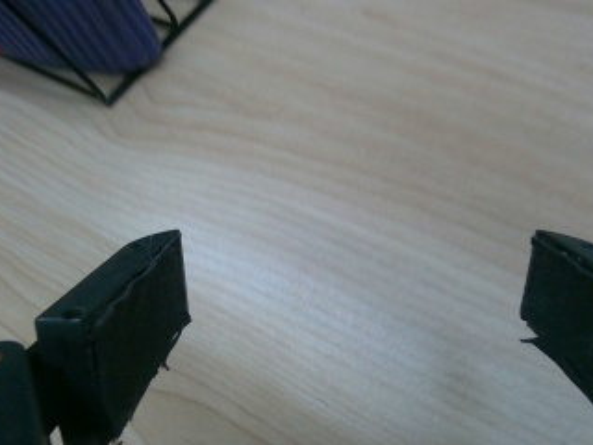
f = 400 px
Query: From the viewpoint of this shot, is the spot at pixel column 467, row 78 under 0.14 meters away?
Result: no
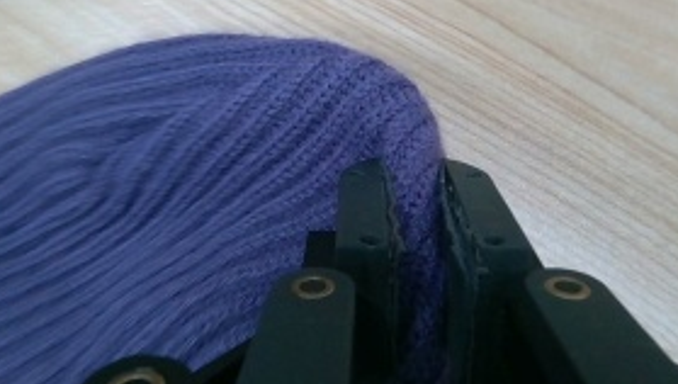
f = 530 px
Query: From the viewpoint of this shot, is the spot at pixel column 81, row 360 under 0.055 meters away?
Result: no
